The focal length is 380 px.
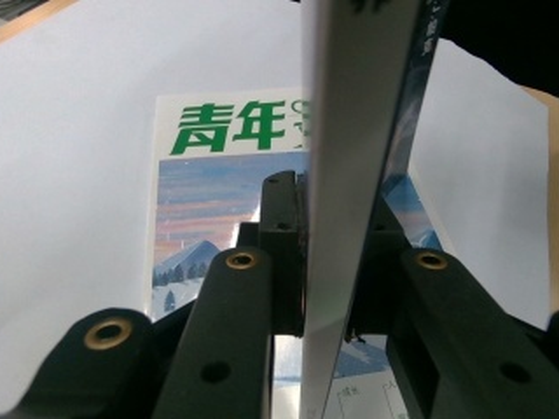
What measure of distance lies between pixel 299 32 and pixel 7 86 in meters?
0.281

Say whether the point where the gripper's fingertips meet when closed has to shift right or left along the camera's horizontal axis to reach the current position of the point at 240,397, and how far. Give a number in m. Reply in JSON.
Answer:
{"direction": "left", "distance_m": 0.018}

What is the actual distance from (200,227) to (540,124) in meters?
0.316

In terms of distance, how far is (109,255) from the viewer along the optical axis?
0.235 m

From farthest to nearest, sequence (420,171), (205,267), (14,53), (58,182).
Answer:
(14,53) > (420,171) > (58,182) > (205,267)

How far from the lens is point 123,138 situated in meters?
0.296

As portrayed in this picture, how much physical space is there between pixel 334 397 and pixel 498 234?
16.6 cm

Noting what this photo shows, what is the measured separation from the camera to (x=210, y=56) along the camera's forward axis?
14.57 inches

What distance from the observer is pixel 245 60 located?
37.0 cm

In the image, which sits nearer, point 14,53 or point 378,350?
point 378,350

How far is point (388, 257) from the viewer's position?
0.080 metres

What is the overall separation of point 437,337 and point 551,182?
0.329 m

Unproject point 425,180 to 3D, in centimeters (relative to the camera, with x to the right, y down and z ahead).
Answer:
(11.1, -2.2, 28.5)

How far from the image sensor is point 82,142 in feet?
0.956

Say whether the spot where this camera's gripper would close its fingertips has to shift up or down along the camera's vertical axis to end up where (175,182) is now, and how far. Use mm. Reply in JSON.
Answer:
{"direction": "up", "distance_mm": 24}

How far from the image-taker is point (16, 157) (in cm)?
27.9

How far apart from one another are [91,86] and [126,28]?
9.9cm

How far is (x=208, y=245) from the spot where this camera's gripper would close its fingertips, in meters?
0.126

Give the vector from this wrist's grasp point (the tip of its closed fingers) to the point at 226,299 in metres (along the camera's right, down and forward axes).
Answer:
(-0.022, 0.009, -0.048)

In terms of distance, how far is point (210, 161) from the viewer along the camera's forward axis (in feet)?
0.869

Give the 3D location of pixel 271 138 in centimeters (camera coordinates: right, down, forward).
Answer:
(-0.6, -5.2, 28.1)

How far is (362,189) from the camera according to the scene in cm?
5.0

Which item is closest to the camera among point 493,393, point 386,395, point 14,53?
point 493,393

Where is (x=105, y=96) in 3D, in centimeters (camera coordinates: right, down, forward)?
(-14.9, -9.7, 32.6)

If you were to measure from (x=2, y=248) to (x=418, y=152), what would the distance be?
299 millimetres

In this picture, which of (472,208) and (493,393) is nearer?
(493,393)
